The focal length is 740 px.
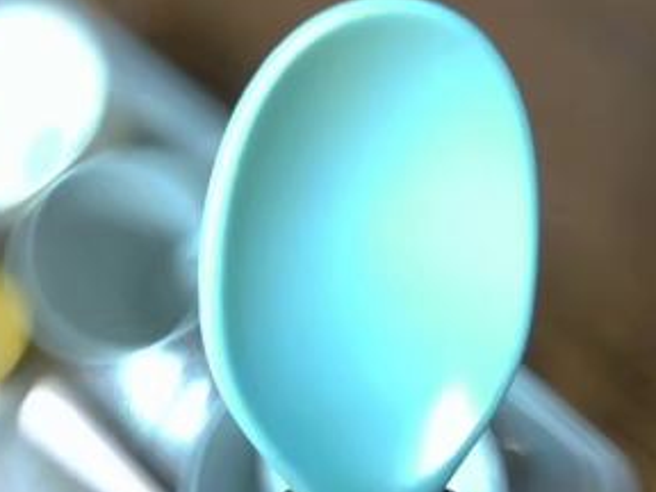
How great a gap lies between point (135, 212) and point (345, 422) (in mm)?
226

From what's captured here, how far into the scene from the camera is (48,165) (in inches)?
10.89

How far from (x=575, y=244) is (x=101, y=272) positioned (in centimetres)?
21.8

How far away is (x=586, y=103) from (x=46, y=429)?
0.30 meters

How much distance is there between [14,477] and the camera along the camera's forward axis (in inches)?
13.48

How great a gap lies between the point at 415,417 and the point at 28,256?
225mm

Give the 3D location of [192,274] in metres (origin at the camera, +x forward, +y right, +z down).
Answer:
(0.283, -0.051, 0.011)

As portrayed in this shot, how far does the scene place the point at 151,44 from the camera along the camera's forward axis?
0.38 metres

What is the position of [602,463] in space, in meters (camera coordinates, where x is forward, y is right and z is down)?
(0.336, 0.129, 0.102)

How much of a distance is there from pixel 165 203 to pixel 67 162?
1.47 inches

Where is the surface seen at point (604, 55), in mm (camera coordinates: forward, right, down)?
(371, 140, -96)

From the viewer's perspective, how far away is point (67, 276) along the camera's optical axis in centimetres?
27.4

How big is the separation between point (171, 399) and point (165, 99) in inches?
5.79

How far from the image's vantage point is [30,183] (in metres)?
0.28

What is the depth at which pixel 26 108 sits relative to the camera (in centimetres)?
28.6

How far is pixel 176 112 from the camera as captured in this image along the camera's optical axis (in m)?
0.37

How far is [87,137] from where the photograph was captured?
0.28 metres

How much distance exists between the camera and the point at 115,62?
1.239 ft
